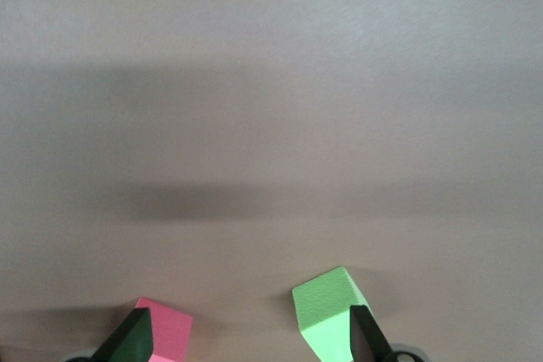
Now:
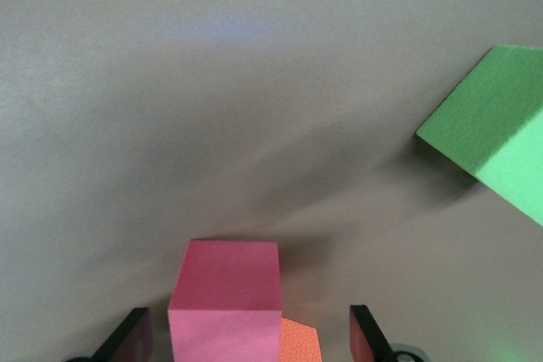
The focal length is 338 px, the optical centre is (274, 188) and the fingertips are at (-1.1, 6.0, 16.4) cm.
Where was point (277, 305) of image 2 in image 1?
[181, 359]
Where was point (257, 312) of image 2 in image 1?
[168, 360]
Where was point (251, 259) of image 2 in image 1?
[174, 323]
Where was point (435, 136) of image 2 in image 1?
[297, 299]
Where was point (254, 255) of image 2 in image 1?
[177, 321]
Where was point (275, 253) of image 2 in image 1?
[190, 323]
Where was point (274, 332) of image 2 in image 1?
out of view
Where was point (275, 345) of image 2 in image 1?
out of view
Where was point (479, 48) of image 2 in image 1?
[334, 263]
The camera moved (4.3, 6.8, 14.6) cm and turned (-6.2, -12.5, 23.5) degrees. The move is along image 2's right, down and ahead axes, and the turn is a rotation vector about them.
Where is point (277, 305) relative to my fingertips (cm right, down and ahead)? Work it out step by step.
Same point in image 1: (181, 359)
Lens distortion: small
Corrected for the turn = (181, 359) rotated by (6.2, 12.5, -23.5) degrees = (321, 321)
Parallax in x = 321 - 277 = 44 px
Pixels from centre = 321 - 274 = 47 px
Depth = (focal length × move right - pixels from centre × move ahead) / parallax = (338 × 4.3 - 47 × 14.6) / 44 = (1453.4 - 686.2) / 44 = 767.2 / 44 = 17.4 cm
Right of the camera = (x - centre x) × depth / focal length = (277 - 274) × 17.4 / 338 = 0.2 cm
Down from the camera = (y - centre y) × depth / focal length = (305 - 188) × 17.4 / 338 = 6.0 cm
Offset = (right, down, depth) - fingertips = (0.2, 6.0, 17.4) - (-1.1, 6.0, 16.4) = (1.3, 0.0, 1.0) cm
Between the fingers? maybe
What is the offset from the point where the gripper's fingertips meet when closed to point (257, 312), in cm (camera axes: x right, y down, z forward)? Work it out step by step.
Same point in image 1: (168, 360)
Lens distortion: small
Corrected for the turn = (168, 360) rotated by (6.2, 12.5, -23.5) degrees = (310, 325)
Parallax in x = 310 - 257 = 53 px
Pixels from centre = 310 - 274 = 36 px
Depth = (focal length × move right - pixels from centre × move ahead) / parallax = (338 × 4.3 - 36 × 14.6) / 53 = (1453.4 - 525.6) / 53 = 927.8 / 53 = 17.5 cm
Right of the camera = (x - centre x) × depth / focal length = (257 - 274) × 17.5 / 338 = -0.9 cm
Down from the camera = (y - centre y) × depth / focal length = (312 - 188) × 17.5 / 338 = 6.4 cm
Offset = (right, down, depth) - fingertips = (-0.9, 6.4, 17.5) - (-1.1, 6.0, 16.4) = (0.2, 0.4, 1.1) cm
Between the fingers? maybe
